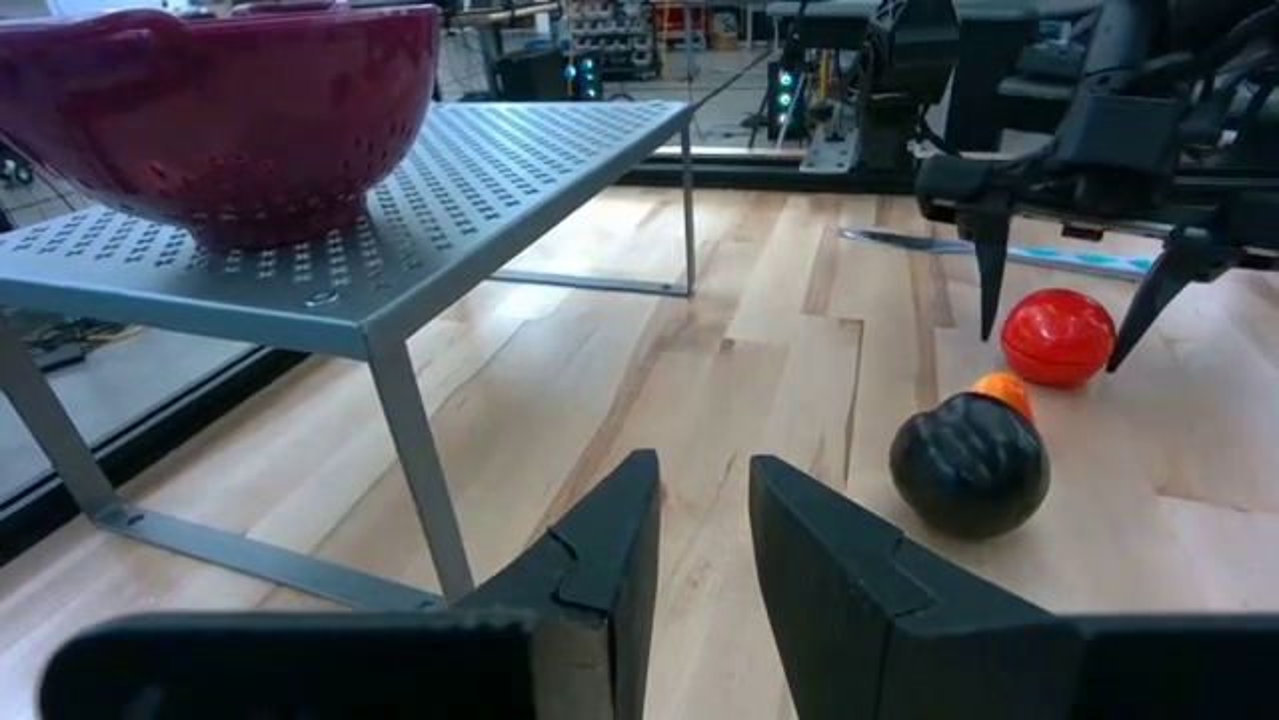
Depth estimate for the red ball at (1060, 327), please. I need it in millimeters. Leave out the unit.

340

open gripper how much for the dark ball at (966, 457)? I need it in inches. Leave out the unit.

2.2

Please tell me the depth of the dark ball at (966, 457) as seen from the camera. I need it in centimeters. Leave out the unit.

24.6

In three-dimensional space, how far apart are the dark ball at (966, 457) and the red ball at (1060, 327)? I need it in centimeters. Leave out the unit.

14.7

